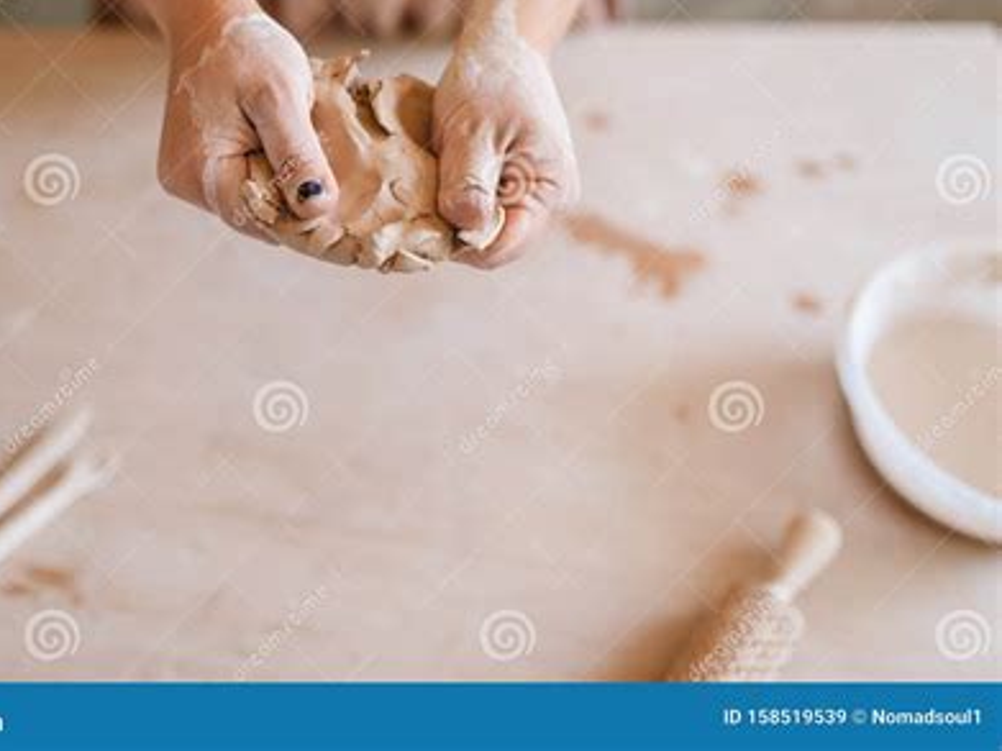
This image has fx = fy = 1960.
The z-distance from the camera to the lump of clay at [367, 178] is 36 inches.
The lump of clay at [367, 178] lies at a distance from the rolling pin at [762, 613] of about 11 inches.
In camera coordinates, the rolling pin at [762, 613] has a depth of 38 inches.
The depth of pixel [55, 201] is 44 inches.
